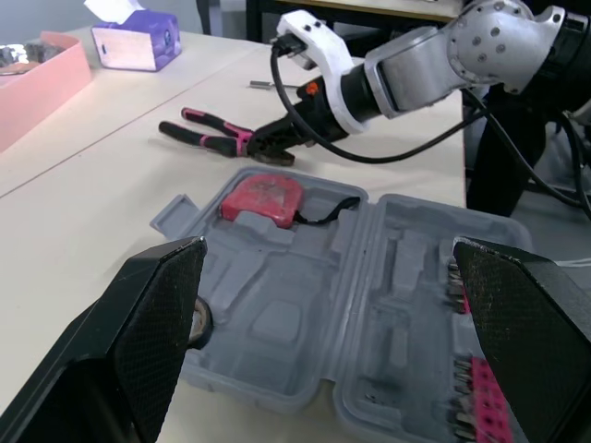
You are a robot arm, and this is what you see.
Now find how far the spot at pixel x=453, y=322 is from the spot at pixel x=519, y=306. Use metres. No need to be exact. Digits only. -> 0.17
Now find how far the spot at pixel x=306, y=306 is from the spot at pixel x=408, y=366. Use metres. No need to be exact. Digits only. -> 0.07
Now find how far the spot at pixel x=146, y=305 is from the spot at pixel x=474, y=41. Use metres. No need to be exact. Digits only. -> 0.28
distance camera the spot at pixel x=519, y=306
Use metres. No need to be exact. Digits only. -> 0.07
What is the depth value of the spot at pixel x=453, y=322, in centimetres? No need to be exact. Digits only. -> 22
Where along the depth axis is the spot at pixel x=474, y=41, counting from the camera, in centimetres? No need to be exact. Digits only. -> 25
